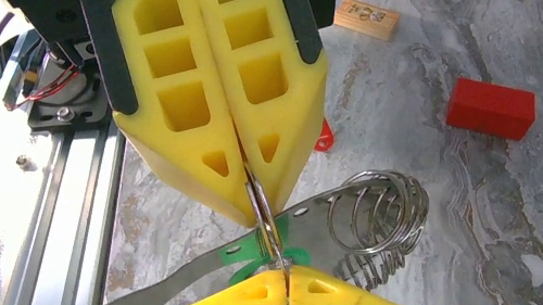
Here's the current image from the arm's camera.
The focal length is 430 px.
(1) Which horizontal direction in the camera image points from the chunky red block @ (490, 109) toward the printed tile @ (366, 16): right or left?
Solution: left
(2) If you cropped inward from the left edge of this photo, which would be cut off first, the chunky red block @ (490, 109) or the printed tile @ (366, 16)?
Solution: the printed tile
